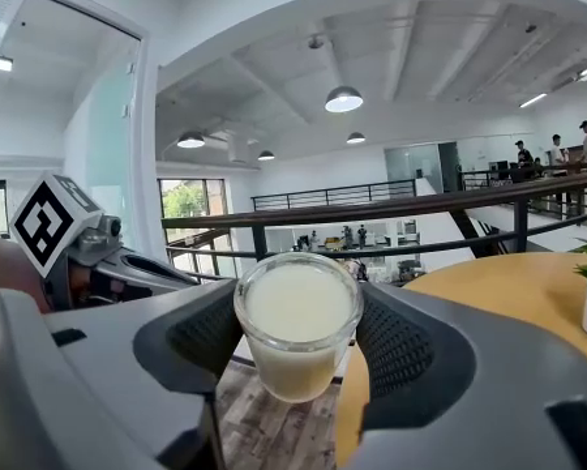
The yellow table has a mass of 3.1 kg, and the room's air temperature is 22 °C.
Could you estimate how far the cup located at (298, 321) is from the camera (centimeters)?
About 7.9 cm.

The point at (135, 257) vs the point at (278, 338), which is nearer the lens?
The point at (278, 338).

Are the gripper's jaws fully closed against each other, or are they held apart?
Held apart, partly open.

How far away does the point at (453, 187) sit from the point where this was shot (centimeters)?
About 496.1 cm.

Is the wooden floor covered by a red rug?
No.

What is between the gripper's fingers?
The gripper is holding a small clear cup of pale, milky liquid.

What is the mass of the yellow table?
3.1 kg

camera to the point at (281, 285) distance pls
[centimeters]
About 9.0 cm.

